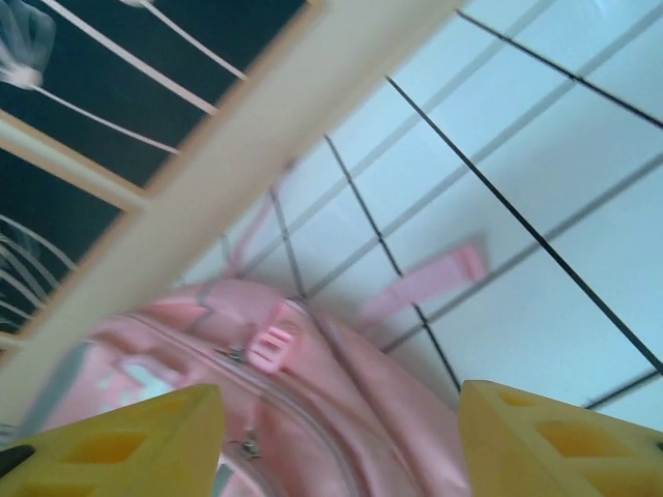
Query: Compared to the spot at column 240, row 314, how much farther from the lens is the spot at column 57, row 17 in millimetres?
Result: ~56 mm
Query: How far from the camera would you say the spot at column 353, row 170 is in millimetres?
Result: ~449 mm
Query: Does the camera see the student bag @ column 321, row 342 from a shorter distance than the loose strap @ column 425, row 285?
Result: Yes
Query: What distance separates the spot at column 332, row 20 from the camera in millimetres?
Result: ~455 mm
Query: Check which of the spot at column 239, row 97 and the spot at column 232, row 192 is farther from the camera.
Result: The spot at column 232, row 192
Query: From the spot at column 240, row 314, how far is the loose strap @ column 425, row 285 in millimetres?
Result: ~151 mm
